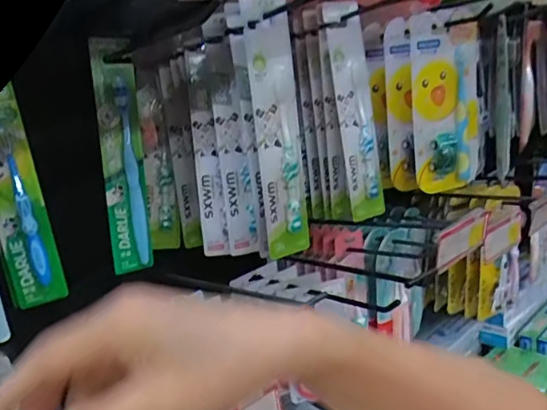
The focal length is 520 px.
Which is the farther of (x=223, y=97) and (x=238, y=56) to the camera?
(x=223, y=97)

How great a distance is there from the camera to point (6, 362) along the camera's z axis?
0.532 m

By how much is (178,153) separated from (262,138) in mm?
156

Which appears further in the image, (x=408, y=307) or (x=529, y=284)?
(x=529, y=284)

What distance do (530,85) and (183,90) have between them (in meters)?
0.638

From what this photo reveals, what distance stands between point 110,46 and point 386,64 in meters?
0.312

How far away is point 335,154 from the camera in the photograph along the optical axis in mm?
594

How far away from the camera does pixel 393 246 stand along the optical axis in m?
0.731

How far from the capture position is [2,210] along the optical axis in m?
0.458

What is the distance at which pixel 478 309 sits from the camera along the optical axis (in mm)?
847

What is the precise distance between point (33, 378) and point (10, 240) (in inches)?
10.62

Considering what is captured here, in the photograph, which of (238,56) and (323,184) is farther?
(323,184)

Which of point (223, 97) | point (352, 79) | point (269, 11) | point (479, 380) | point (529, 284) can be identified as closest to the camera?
point (479, 380)

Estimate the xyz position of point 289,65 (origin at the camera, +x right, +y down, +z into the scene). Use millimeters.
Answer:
(15, -127, 475)

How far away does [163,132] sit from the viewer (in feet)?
1.979

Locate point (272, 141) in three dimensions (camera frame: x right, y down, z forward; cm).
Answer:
(-0.1, -5.8, 47.9)

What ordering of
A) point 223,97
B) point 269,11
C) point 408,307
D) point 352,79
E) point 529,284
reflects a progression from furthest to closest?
point 529,284 > point 408,307 > point 352,79 > point 223,97 > point 269,11

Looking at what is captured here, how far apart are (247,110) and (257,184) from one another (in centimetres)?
6.9

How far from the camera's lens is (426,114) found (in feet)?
2.021

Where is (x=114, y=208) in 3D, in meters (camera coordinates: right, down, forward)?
(-0.158, 0.004, 0.518)

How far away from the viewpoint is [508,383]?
0.316 m

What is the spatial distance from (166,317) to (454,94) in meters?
0.491

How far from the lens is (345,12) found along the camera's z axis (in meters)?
0.563
